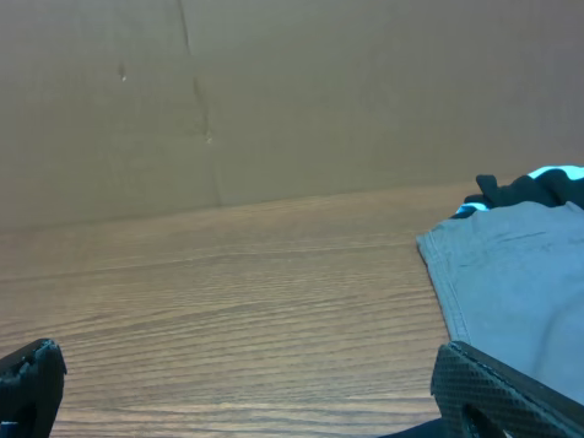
left or right from the gripper to the grey cloth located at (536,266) ... Right
the grey cloth along-axis offset from the jaw tips ... 24.2 cm
